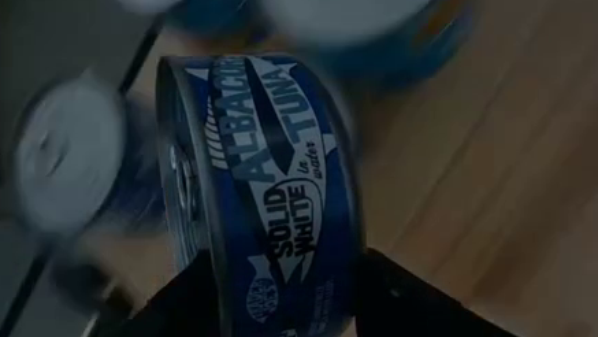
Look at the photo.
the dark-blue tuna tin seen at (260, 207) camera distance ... 8 centimetres
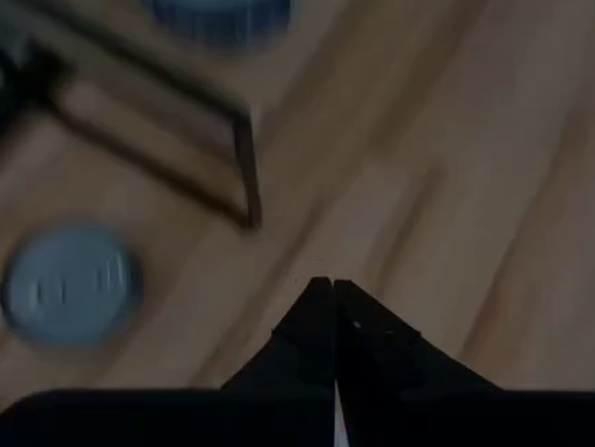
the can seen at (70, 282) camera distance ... 29 centimetres
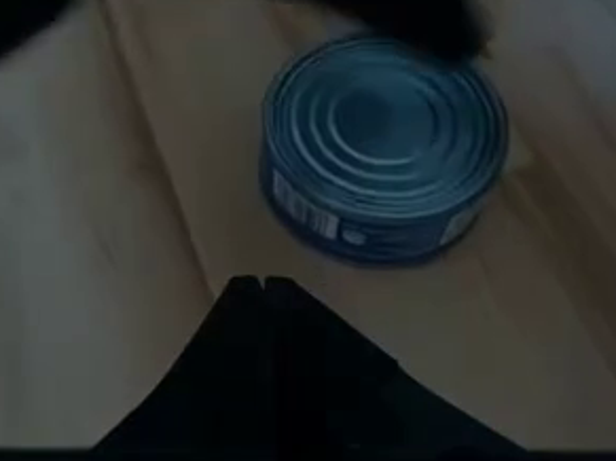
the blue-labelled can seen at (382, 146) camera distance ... 23 centimetres
